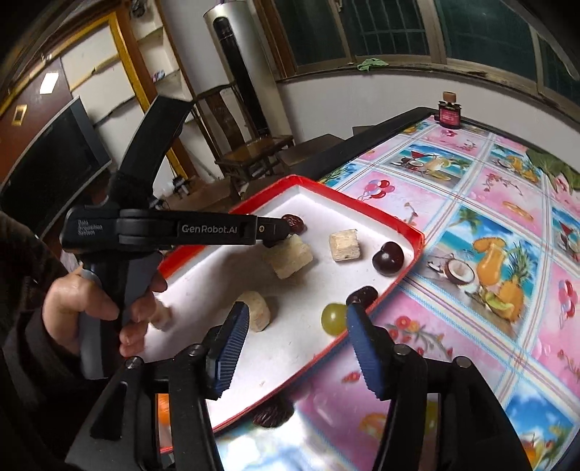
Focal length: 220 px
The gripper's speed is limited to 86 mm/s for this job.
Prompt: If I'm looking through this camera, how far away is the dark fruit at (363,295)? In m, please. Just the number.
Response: 0.165

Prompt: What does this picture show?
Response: A hand holds a black gripper tool over a white tray with a red rim, which holds small light blocks and dark round items on a table with a colourful fruit-print cover.

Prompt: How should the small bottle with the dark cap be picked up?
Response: Grip it gently around its sides and keep it upright while lifting.

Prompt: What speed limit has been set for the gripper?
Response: 86 mm/s

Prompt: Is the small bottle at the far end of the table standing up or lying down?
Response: Standing upright

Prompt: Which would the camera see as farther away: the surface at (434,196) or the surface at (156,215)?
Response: surface at (434,196)

